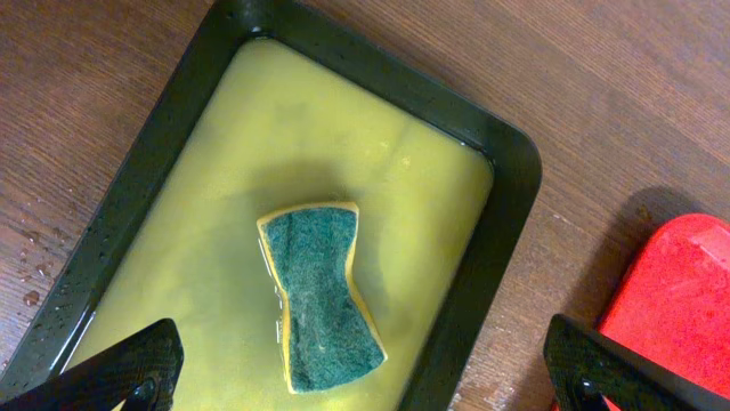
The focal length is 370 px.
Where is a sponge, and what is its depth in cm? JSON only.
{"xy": [331, 344], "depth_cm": 18.4}
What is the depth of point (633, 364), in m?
0.070
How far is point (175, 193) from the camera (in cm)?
19.8
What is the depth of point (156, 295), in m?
0.195
